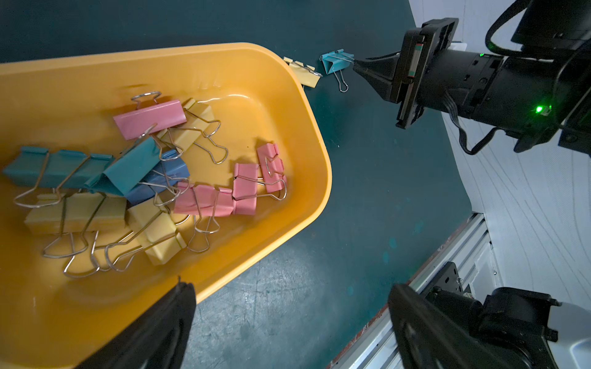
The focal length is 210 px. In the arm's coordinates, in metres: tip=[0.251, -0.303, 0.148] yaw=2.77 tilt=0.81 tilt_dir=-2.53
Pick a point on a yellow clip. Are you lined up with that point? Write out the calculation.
Yellow clip: pixel (304, 73)
Where the gripper would land if it went straight down: (246, 266)
Gap right in the picture ≈ 0.082 m
Gap up in the picture ≈ 0.206 m
Picture right, in the arm's axes = (cos(yaw), sin(yaw)) = (cos(2.77), sin(2.77)) = (-0.932, 0.363)
Picture up, in the arm's axes = (-sin(yaw), cos(yaw)) = (-0.363, -0.932)
Move = gap right × picture right + gap up × picture up = 0.082 × (-0.932, 0.363) + 0.206 × (-0.363, -0.932) = (-0.151, -0.162) m
Target = tip + move = (0.251, -0.303) + (-0.151, -0.162) = (0.100, -0.465) m
Length of the move = √((-0.151)² + (-0.162)²) = 0.221 m
Lined up (within 0.02 m)? 0.221 ≥ 0.02, so no
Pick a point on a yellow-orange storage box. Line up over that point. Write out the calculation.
Yellow-orange storage box: pixel (256, 80)
Where the gripper would land if it went straight down: (246, 266)
Gap right in the picture ≈ 0.014 m
Gap up in the picture ≈ 0.166 m
Picture right, in the arm's axes = (cos(yaw), sin(yaw)) = (cos(2.77), sin(2.77)) = (-0.932, 0.363)
Picture up, in the arm's axes = (-sin(yaw), cos(yaw)) = (-0.363, -0.932)
Move = gap right × picture right + gap up × picture up = 0.014 × (-0.932, 0.363) + 0.166 × (-0.363, -0.932) = (-0.073, -0.150) m
Target = tip + move = (0.251, -0.303) + (-0.073, -0.150) = (0.178, -0.453) m
Length of the move = √((-0.073)² + (-0.150)²) = 0.167 m
Lined up already (within 0.02 m)? 0.167 ≥ 0.02, so no
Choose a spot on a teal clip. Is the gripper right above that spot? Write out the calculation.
Teal clip: pixel (334, 62)
Where the gripper would land if it went straight down: (246, 266)
Gap right in the picture ≈ 0.136 m
Gap up in the picture ≈ 0.243 m
Picture right, in the arm's axes = (cos(yaw), sin(yaw)) = (cos(2.77), sin(2.77)) = (-0.932, 0.363)
Picture up, in the arm's axes = (-sin(yaw), cos(yaw)) = (-0.363, -0.932)
Move = gap right × picture right + gap up × picture up = 0.136 × (-0.932, 0.363) + 0.243 × (-0.363, -0.932) = (-0.215, -0.177) m
Target = tip + move = (0.251, -0.303) + (-0.215, -0.177) = (0.036, -0.480) m
Length of the move = √((-0.215)² + (-0.177)²) = 0.278 m
Lined up (within 0.02 m)? 0.278 ≥ 0.02, so no
